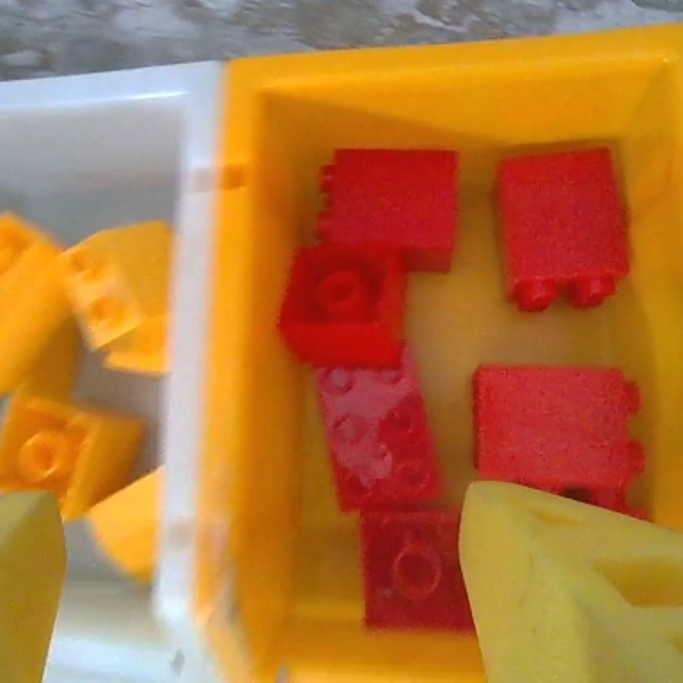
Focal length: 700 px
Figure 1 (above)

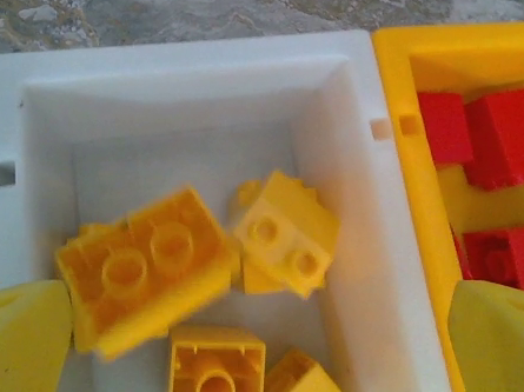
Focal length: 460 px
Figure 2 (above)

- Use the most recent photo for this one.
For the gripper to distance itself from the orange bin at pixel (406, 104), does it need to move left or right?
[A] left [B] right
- [A] left
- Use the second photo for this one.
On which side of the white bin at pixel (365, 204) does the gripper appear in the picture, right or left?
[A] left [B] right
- [A] left
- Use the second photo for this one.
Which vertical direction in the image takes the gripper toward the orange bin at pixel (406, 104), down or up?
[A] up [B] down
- [A] up
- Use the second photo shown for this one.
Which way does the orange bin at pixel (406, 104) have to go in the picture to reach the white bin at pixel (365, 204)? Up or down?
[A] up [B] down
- [B] down
